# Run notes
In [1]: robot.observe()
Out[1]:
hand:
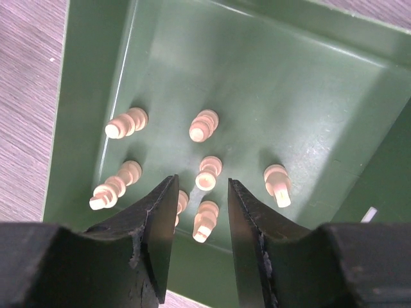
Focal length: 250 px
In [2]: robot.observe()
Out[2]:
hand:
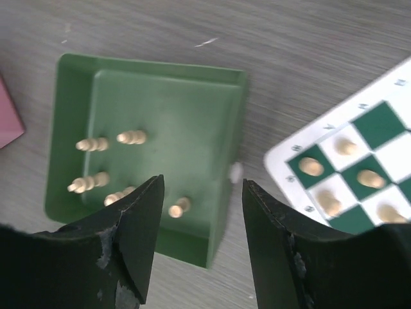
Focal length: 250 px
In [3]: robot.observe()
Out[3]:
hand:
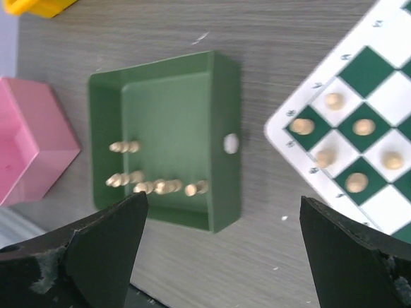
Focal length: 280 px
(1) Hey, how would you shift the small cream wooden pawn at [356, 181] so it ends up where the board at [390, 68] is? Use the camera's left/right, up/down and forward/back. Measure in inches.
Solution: Right 1.1 in, up 4.1 in and back 0.3 in.
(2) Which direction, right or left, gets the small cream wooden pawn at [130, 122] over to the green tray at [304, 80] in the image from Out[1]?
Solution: Right.
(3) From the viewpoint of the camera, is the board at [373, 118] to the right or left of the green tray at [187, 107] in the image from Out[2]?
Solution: Right.
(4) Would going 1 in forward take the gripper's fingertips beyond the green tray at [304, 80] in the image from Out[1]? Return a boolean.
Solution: False
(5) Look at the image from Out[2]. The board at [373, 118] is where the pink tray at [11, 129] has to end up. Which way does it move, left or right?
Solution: Right.
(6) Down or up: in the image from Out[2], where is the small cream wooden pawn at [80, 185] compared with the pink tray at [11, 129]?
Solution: Down.
